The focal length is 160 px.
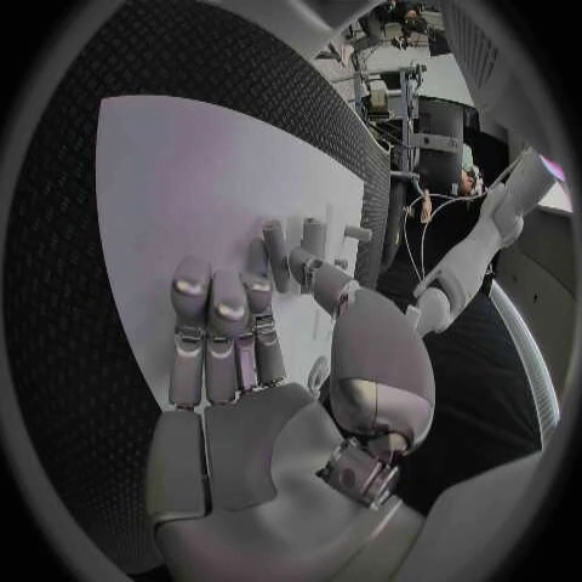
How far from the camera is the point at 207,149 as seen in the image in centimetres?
8.5

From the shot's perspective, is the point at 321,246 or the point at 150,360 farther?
the point at 321,246

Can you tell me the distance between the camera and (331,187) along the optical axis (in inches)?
7.95

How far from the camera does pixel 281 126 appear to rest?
0.399 ft

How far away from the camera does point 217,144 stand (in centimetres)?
8.9

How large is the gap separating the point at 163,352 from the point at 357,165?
357mm

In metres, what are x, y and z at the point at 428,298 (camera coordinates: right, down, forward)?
(0.327, 0.016, 0.291)

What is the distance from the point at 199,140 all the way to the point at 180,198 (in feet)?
0.111

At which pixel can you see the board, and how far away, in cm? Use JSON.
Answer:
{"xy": [169, 195], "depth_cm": 7.7}

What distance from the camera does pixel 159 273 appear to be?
0.083 m

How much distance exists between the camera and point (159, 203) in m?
0.073

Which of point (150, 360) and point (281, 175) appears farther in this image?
point (281, 175)

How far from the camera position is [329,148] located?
18.2 cm

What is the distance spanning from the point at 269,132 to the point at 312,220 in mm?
79

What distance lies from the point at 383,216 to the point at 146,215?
65.1cm

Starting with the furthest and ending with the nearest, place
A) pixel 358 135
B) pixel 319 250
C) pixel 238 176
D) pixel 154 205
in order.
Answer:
pixel 358 135, pixel 319 250, pixel 238 176, pixel 154 205

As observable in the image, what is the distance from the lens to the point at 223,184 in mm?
101

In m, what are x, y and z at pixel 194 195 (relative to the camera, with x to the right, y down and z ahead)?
(-0.059, -0.049, 0.088)
